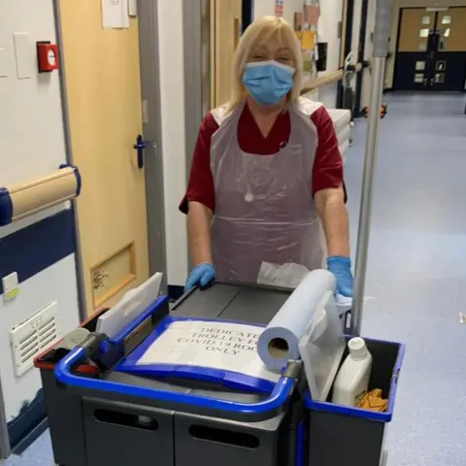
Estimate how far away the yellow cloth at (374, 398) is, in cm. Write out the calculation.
Endpoints: (357, 404), (387, 404)
Real size ≈ 5.0 cm
Apparent size = 387 - 357 = 30 px
Focal length ≈ 580 px
Depth = focal length * real size / apparent size = 580 * 5.0 / 30 = 96.7 cm
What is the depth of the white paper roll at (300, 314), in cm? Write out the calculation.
Endpoints: (328, 272), (266, 366)
Real size ≈ 17.3 cm
Apparent size = sqrt((328 - 266)^2 + (366 - 272)^2) = 113 px
Depth = focal length * real size / apparent size = 580 * 17.3 / 113 = 88.8 cm
